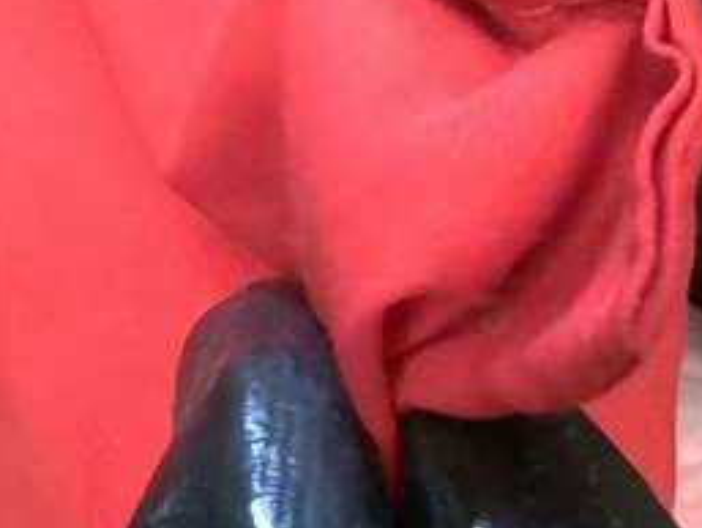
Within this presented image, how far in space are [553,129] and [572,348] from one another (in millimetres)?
12

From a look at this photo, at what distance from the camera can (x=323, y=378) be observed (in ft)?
0.21

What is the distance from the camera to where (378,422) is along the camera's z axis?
0.212 feet

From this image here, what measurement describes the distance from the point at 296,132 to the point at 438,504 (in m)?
0.03

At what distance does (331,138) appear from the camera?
0.222 ft

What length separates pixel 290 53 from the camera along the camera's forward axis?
7.3 cm

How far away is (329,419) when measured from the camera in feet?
0.20

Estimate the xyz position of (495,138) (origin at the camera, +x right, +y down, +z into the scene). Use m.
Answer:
(0.008, -0.007, 0.063)

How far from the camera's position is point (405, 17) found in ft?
0.23

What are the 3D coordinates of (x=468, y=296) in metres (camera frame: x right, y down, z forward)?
(0.006, 0.002, 0.063)

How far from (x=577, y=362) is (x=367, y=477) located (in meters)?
0.01

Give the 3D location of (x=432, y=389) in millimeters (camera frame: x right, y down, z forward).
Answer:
(5, 7, 65)

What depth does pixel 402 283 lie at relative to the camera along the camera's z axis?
0.06 meters

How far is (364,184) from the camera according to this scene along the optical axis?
0.213 ft

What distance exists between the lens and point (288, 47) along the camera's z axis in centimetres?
7.4
